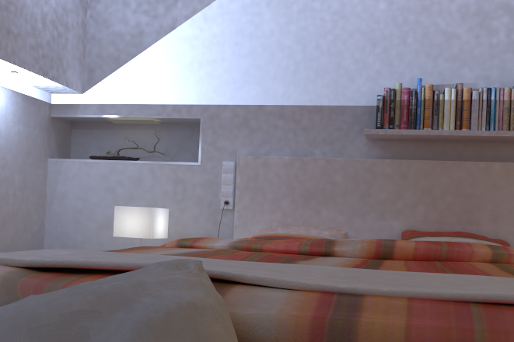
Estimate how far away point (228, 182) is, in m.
4.146
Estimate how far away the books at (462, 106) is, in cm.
374.0
